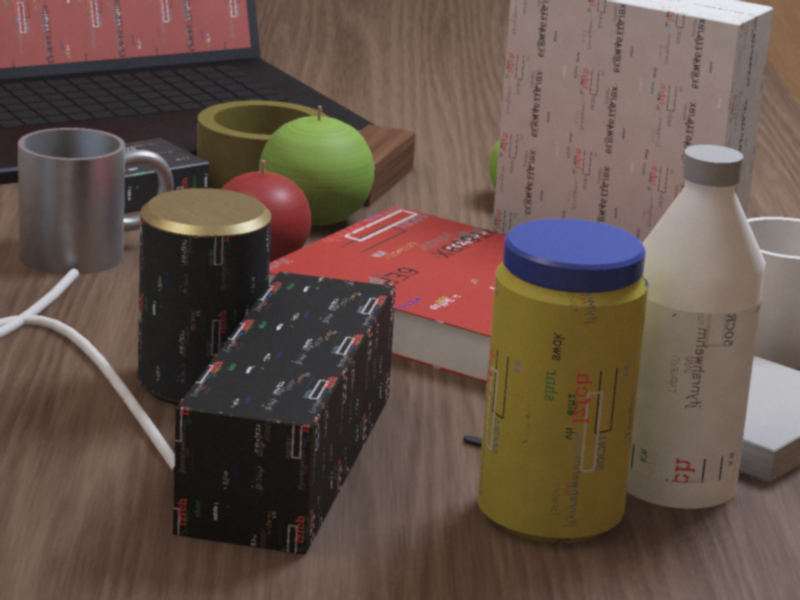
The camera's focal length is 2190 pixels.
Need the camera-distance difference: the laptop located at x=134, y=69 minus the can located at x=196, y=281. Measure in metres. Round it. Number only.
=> 0.6
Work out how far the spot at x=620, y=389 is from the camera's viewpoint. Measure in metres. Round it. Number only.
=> 1.1
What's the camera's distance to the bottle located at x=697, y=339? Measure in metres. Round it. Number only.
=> 1.1
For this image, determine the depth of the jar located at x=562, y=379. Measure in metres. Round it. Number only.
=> 1.1
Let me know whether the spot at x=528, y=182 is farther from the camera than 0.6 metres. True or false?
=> true
